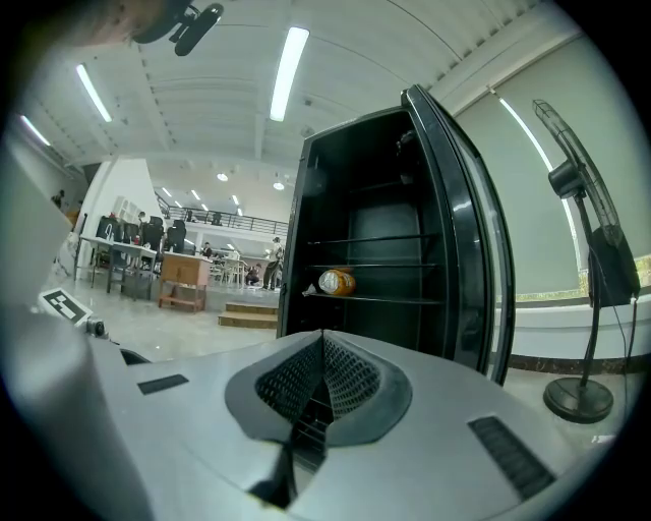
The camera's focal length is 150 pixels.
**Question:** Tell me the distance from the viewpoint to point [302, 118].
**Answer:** 186 centimetres.

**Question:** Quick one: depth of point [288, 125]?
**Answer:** 199 centimetres.

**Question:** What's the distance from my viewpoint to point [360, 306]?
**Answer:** 56 centimetres.

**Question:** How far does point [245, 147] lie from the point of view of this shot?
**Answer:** 232 centimetres.

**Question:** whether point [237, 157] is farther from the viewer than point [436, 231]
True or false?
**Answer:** True.

